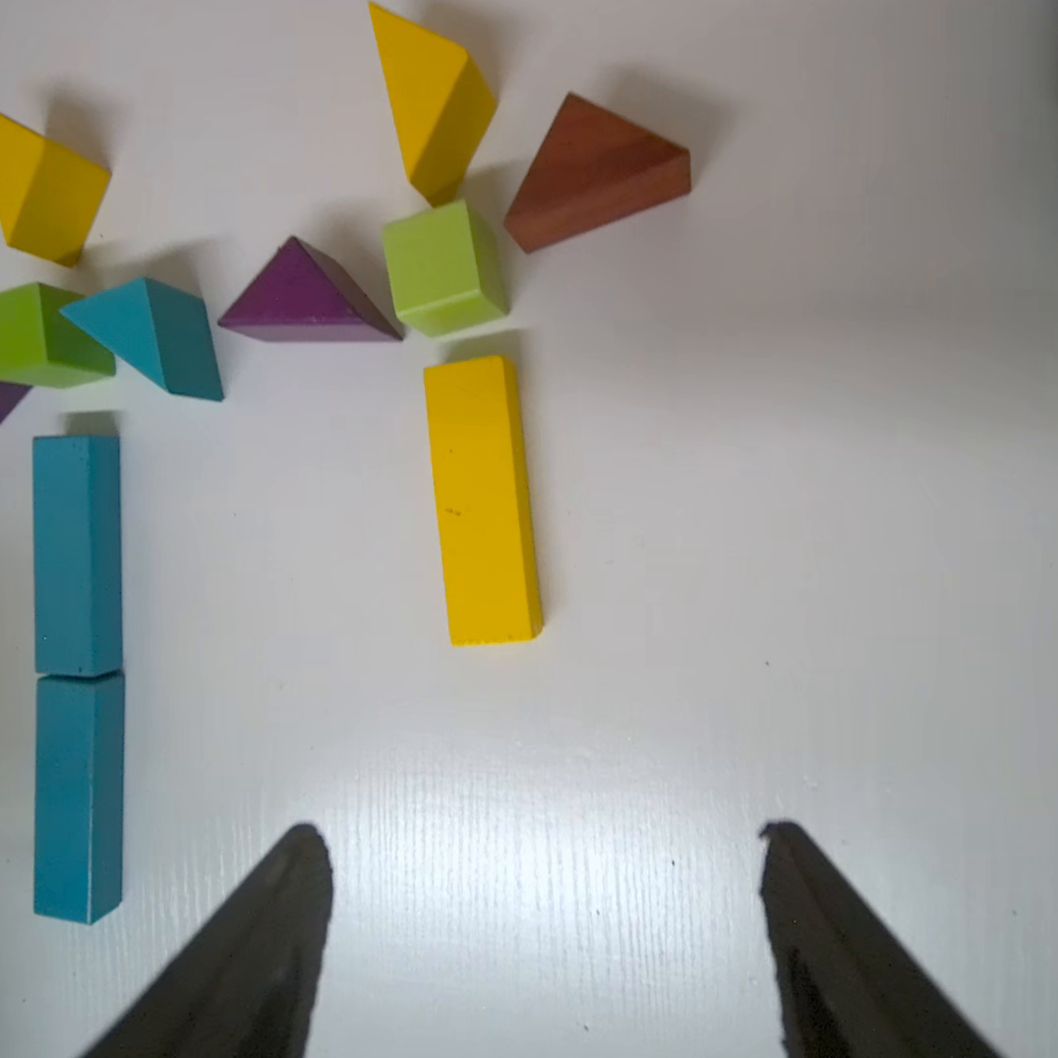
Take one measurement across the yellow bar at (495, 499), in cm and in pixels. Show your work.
Actual size ~ 3.2 cm
Endpoints: (437, 506), (528, 496)
Size in the image = sqrt((528 - 437)**2 + (506 - 496)**2) = 92 px
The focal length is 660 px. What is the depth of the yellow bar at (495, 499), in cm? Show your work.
Distance = focal length * actual size / size in the image = 660 * 3.2 / 92 = 23.0 cm
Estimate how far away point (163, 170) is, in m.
0.270
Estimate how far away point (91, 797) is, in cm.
26.1
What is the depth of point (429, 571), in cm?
24.4
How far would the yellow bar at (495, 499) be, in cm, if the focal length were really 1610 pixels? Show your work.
Distance = focal length * actual size / size in the image = 1610 * 3.2 / 92 = 56.0 cm
